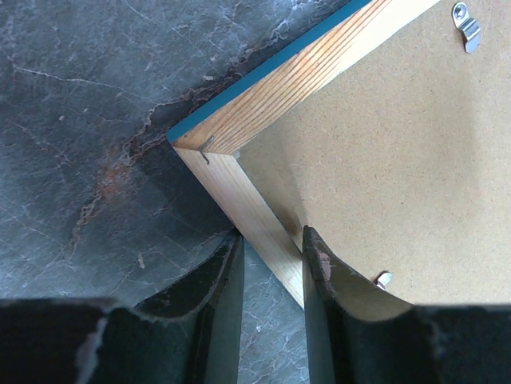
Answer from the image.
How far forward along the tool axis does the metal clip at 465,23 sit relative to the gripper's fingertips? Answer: 7.0 cm
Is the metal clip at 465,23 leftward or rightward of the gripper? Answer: right
